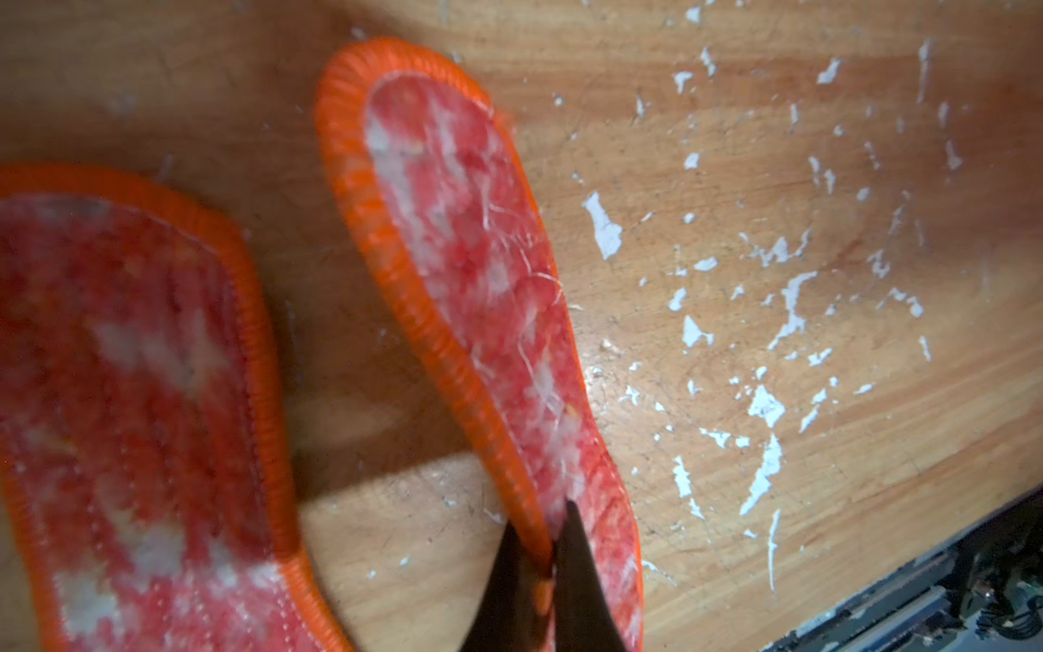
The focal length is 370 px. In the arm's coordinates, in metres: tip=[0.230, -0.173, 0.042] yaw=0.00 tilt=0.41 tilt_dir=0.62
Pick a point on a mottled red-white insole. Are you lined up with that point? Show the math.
Mottled red-white insole: at (128, 451)
Spot straight below the gripper: (500, 460)
Gap right in the image ≈ -0.088 m
Gap up in the image ≈ 0.024 m
Image right, in the arm's axes = (cos(yaw), sin(yaw)) = (cos(0.00), sin(0.00)) = (1.000, 0.000)
Image up, in the arm's axes = (-sin(yaw), cos(yaw)) = (0.000, 1.000)
Move = gap right * image right + gap up * image up = -0.088 * (1.000, 0.000) + 0.024 * (0.000, 1.000) = (-0.088, 0.024) m
Target = tip + move = (0.230, -0.173) + (-0.088, 0.024) = (0.142, -0.149) m
Length of the move = sqrt((-0.088)^2 + 0.024^2) = 0.091 m
Lined up (within 0.02 m)? 0.091 >= 0.02, so no
